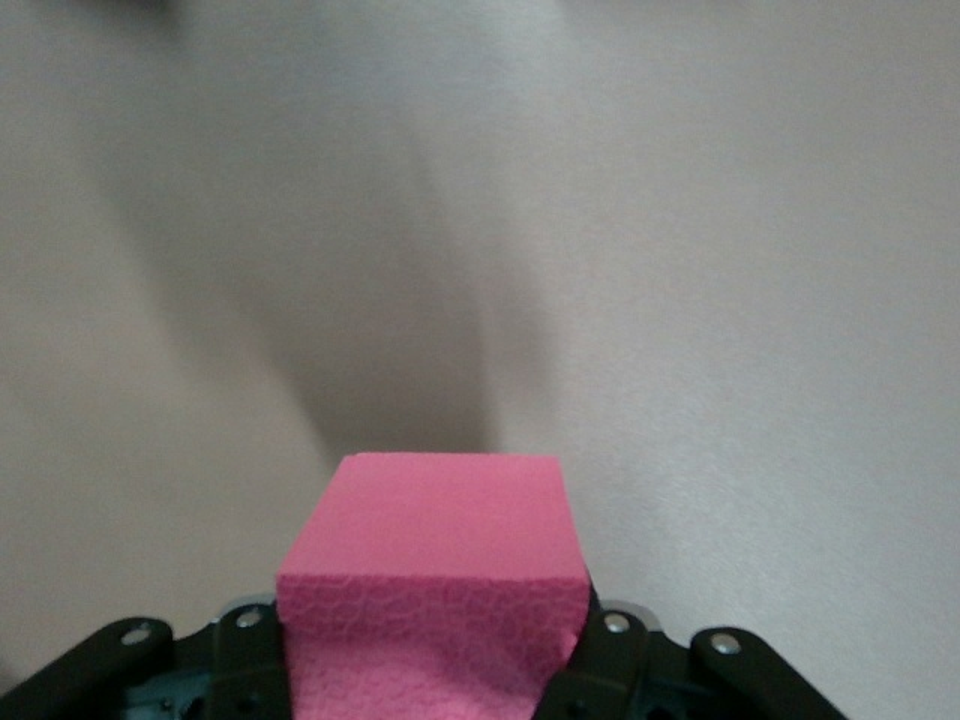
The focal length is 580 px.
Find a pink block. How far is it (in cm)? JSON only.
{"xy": [435, 584], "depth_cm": 11.1}
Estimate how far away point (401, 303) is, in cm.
22.0
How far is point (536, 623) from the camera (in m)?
0.111
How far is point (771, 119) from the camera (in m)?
0.199
